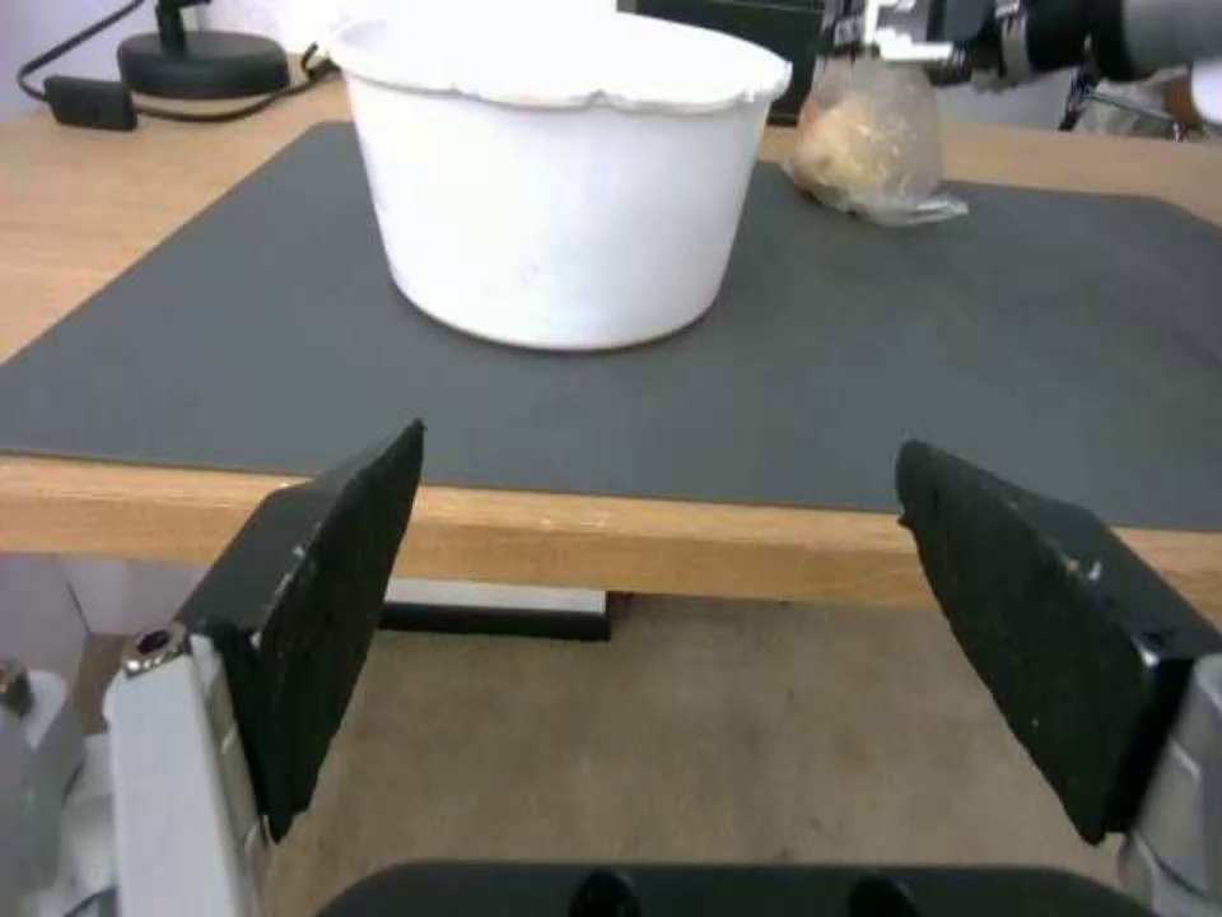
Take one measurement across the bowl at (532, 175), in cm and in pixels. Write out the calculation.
Real size ~ 17.5 cm
Edge pixels: (367, 175), (750, 175)
Size in pixels = 750 - 367 = 383 px
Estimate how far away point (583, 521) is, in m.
0.220
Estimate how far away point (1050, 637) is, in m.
0.088
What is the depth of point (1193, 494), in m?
0.253
